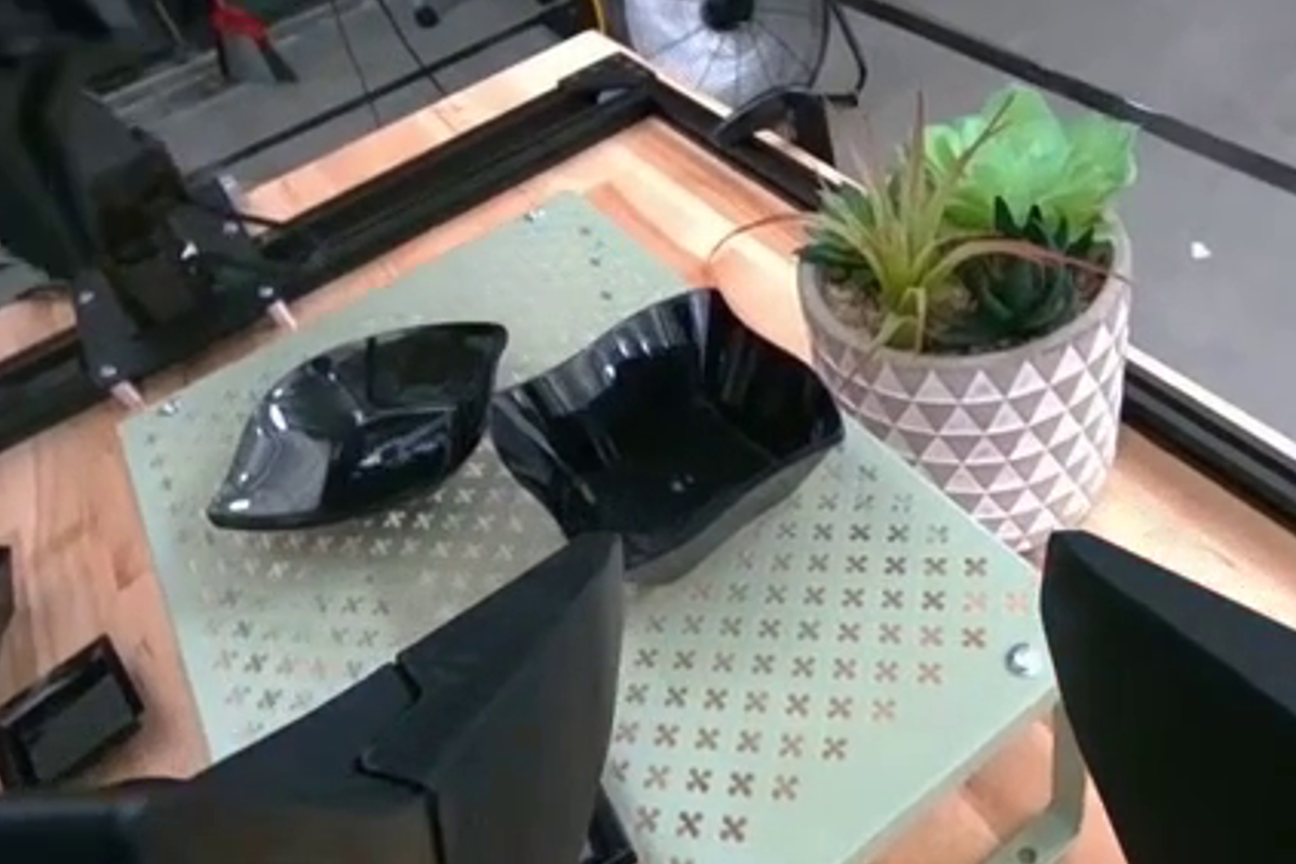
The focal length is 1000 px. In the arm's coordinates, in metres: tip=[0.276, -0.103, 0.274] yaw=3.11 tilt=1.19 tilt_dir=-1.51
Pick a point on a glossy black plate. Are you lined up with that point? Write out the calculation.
Glossy black plate: at (678, 427)
Spot straight below the gripper: below the image
Gap right in the image ≈ -0.066 m
Gap up in the image ≈ 0.164 m
Image right, in the arm's axes = (cos(yaw), sin(yaw)) = (cos(3.11), sin(3.11)) = (-1.000, 0.032)
Image up, in the arm's axes = (-sin(yaw), cos(yaw)) = (-0.032, -1.000)
Move = gap right · image right + gap up · image up = -0.066 · (-1.000, 0.032) + 0.164 · (-0.032, -1.000) = (0.061, -0.166) m
New position = tip + move = (0.276, -0.103) + (0.061, -0.166) = (0.337, -0.269) m
Distance to move = √(0.061² + (-0.166)²) = 0.177 m
Lined up (within 0.02 m)? 0.177 ≥ 0.02, so no
